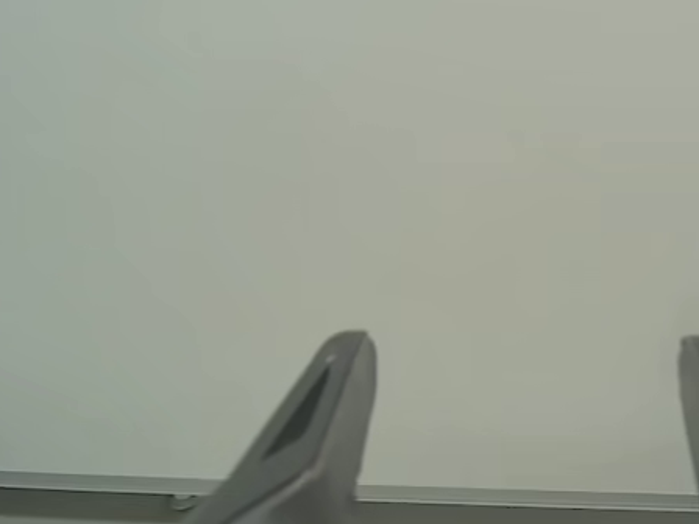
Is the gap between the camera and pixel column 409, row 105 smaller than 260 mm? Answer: No
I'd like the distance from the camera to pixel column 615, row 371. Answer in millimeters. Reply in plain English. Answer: In this image, the depth of pixel column 615, row 371 is roughly 576 mm.
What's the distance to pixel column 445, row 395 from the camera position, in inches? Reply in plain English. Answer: Seen from the camera, pixel column 445, row 395 lies at a depth of 24.6 in.
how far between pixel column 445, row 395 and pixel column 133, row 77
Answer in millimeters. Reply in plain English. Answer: Between pixel column 445, row 395 and pixel column 133, row 77, the distance is 331 mm.
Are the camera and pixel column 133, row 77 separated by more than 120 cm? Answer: No
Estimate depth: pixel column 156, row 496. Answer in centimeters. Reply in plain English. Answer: The estimated depth of pixel column 156, row 496 from the camera is 83.7 cm.
